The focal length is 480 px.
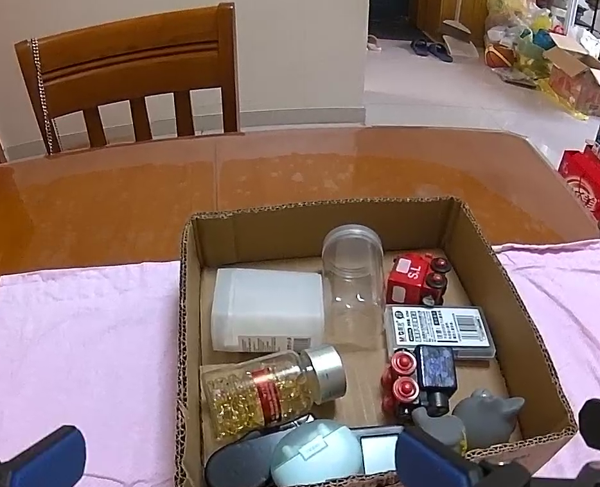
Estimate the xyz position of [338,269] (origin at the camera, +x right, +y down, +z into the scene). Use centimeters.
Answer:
(3.0, 2.0, 37.3)

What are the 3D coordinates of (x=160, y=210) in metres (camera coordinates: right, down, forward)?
(-0.153, -0.039, 0.516)

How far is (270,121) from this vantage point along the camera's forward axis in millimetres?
2250

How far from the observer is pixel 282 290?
14.12 inches

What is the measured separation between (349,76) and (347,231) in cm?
194.1

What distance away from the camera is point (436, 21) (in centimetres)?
342.6

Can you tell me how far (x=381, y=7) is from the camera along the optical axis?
12.005ft

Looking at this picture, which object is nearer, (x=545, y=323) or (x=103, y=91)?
(x=545, y=323)

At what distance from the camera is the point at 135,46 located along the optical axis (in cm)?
75.3

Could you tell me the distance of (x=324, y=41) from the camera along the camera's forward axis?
2.025 metres

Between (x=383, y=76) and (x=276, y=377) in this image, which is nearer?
(x=276, y=377)

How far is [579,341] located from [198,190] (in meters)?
0.439

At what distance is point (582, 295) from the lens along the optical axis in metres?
0.439

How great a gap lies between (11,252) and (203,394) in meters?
0.305

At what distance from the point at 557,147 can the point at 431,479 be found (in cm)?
265.9

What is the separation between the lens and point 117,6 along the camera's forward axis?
173.8cm

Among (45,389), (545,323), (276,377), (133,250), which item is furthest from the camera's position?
(133,250)

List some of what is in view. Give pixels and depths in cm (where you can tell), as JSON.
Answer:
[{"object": "pink cloth", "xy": [78, 348], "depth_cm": 37.2}, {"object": "corrugated cardboard box", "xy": [529, 329], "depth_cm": 31.7}, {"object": "red toy truck", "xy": [417, 278], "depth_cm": 39.0}, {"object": "pale blue round case", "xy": [313, 454], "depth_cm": 26.9}, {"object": "flat labelled case", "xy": [439, 329], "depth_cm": 36.4}, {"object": "clear plastic jar", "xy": [352, 283]}]
